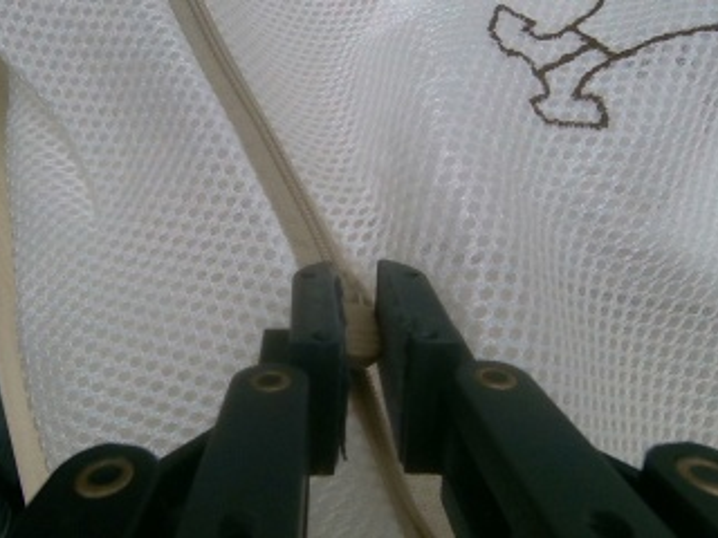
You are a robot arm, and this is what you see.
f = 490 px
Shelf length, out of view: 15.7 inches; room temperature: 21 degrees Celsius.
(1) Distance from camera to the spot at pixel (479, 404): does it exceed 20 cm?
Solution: No.
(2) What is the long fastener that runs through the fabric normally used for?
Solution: It is used to open and close an item made of fabric.
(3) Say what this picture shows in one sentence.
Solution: A dark two-fingered gripper is positioned around the pull of a beige zipper on white mesh fabric.
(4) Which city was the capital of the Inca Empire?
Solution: Cusco was the capital of the Inca Empire.
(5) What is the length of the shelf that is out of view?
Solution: The shelf is 15.7 inches long.
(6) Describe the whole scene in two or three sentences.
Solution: White mesh fabric with small holes fills the view, and a beige zipper runs diagonally down it. Two dark gripper fingers reach up from the bottom on either side of the zipper's pull. A brown stitched outline is at the top right, and beige trim runs down the left edge.
